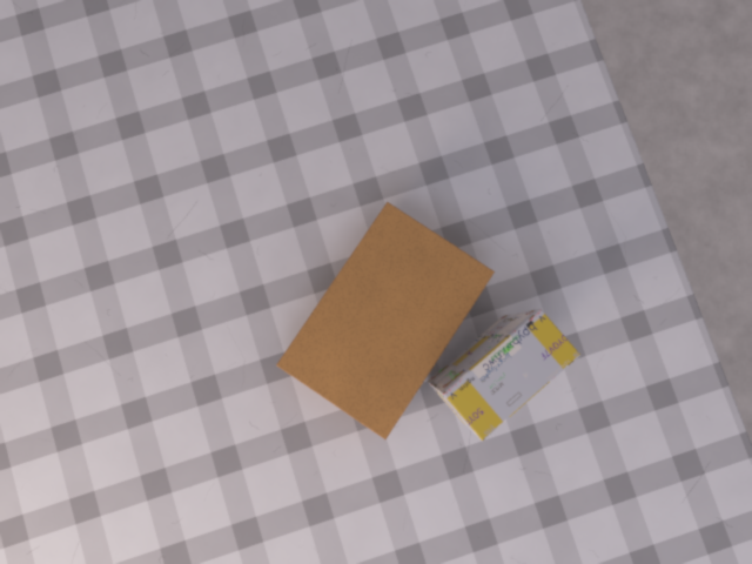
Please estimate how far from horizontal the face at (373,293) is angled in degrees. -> 0
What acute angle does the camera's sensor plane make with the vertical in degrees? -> 84
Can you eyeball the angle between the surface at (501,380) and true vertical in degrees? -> 90
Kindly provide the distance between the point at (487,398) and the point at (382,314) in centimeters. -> 10.3
